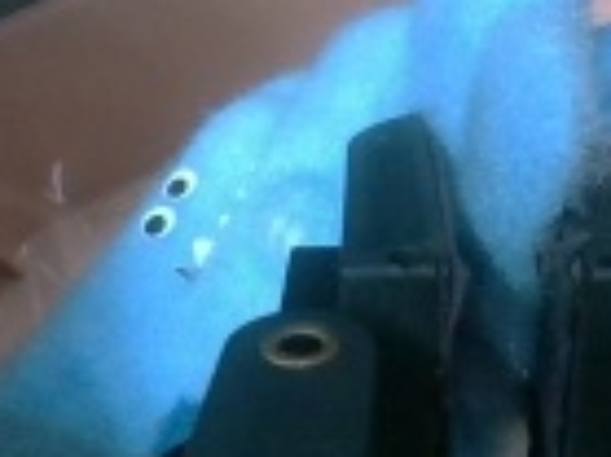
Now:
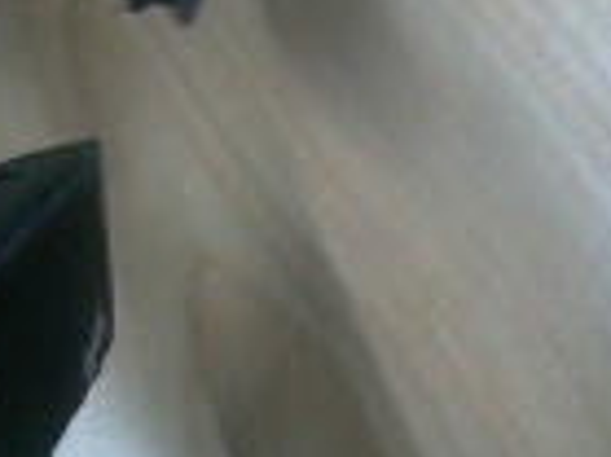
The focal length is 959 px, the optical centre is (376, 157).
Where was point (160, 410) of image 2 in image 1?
out of view
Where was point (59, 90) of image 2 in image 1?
out of view
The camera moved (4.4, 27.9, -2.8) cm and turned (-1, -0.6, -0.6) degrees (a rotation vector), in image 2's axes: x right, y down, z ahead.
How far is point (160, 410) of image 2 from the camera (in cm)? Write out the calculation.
Match in image 1: out of view, so can't triangulate
Depth ≈ 12.5 cm
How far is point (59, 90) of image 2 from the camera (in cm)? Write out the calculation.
Match in image 1: out of view, so can't triangulate
Depth ≈ 15.5 cm
